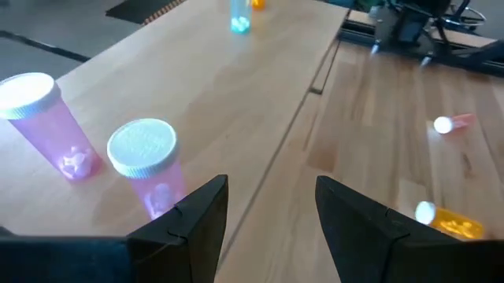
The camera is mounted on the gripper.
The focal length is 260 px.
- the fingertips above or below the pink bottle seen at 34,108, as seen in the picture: below
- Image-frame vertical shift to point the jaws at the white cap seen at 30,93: up
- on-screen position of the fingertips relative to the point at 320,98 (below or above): below
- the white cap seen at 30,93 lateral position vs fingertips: left 11.1cm
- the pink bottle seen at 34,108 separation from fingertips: 11.3cm
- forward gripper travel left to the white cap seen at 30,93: 1.8cm
